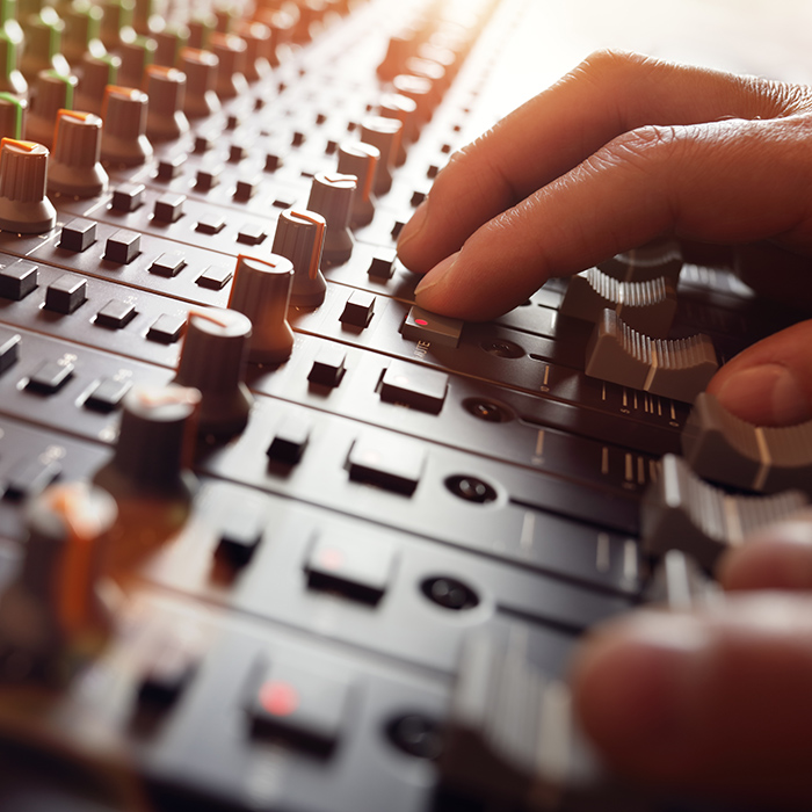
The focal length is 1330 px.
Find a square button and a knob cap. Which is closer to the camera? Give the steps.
Square button: pixel (298, 705), depth ≈ 14.2 cm
Knob cap: pixel (217, 368), depth ≈ 18.2 cm
Compare the depths: 14.2 < 18.2
Closer to the camera: square button
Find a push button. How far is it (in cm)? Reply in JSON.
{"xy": [352, 566], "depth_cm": 16.0}
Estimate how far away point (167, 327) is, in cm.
20.3
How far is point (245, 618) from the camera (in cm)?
15.3
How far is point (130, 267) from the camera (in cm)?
22.5
